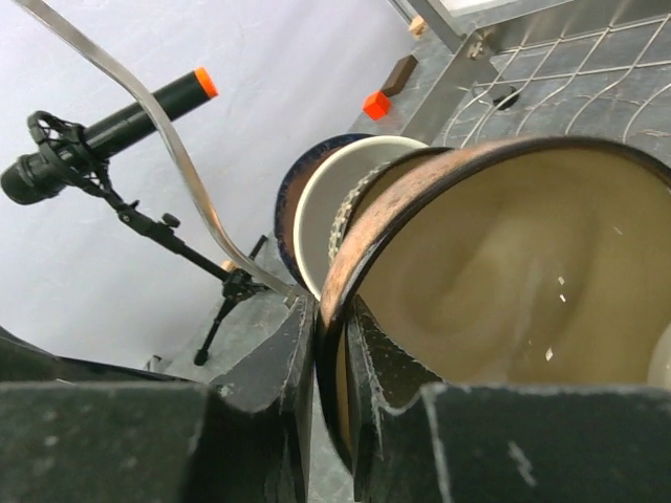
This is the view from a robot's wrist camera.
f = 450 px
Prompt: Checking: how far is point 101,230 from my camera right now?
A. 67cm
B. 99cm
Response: A

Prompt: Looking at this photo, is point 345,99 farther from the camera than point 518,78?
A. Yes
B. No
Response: A

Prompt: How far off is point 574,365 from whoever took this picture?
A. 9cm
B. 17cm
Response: B

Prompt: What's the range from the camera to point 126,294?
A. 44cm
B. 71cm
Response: B

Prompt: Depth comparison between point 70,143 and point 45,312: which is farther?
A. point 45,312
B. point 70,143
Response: A

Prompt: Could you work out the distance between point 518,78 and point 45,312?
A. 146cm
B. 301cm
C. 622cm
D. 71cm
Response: D

